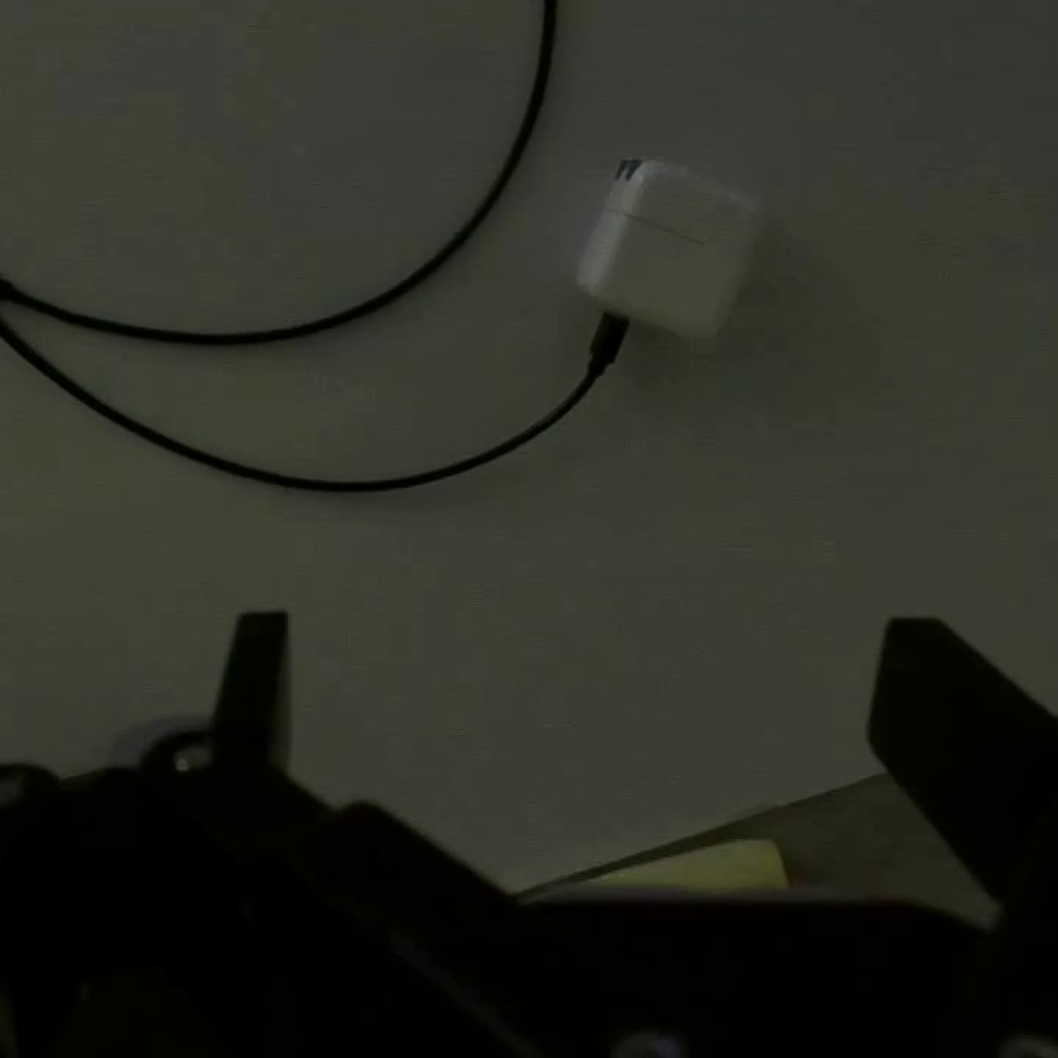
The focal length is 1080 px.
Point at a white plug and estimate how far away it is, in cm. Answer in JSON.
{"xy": [678, 225], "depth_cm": 32.7}
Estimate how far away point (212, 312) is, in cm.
36.2
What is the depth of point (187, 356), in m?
0.366
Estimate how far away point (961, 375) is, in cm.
37.4
